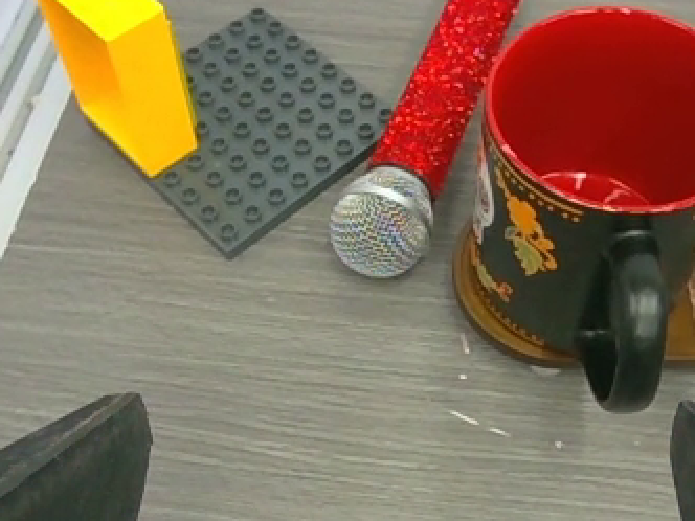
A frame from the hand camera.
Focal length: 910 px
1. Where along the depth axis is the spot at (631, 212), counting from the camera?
Roughly 30.9 centimetres from the viewpoint.
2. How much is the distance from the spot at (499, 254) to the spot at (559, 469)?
Roughly 10.8 centimetres.
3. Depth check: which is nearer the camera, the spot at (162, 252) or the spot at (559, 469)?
The spot at (559, 469) is nearer.
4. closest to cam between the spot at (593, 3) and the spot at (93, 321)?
Looks like the spot at (93, 321).
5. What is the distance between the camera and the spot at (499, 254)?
It's roughly 37.3 centimetres from the lens.
